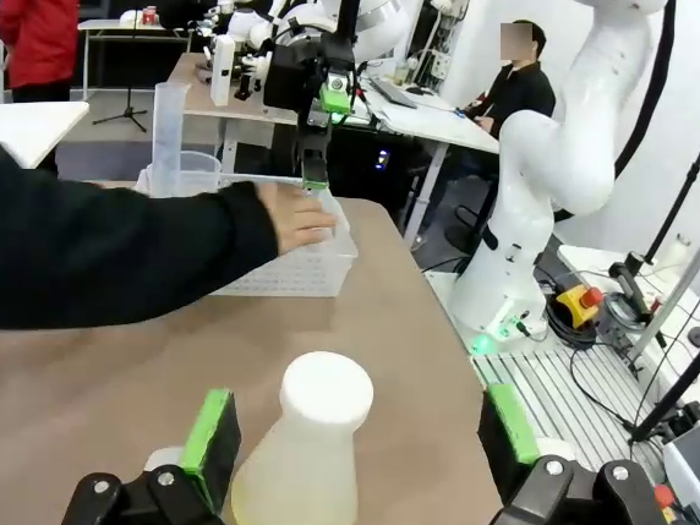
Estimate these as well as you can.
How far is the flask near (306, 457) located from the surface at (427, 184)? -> 1.82 m
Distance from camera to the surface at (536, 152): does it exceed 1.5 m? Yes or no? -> no
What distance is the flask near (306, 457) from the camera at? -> 0.24 m
